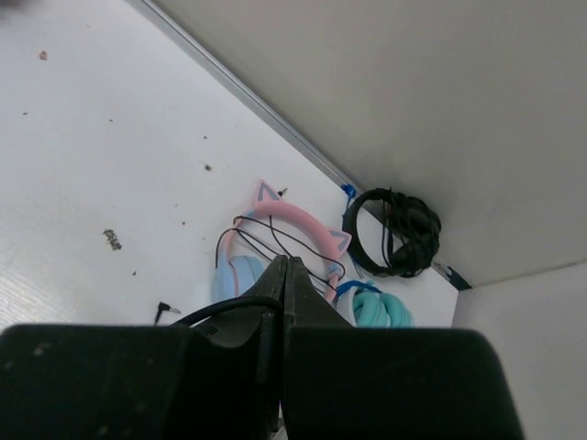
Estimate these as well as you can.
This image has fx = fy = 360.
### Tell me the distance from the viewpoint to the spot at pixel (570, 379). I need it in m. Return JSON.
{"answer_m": 0.474}

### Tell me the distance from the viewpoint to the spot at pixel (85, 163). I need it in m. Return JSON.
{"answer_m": 0.449}

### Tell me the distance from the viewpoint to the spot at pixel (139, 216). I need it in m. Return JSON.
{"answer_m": 0.461}

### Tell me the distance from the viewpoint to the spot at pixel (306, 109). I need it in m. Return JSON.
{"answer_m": 0.627}

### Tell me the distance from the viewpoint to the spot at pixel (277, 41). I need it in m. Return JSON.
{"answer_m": 0.558}

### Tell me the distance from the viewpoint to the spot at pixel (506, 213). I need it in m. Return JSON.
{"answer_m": 0.585}

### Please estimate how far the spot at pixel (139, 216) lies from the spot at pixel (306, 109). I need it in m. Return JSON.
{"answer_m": 0.331}

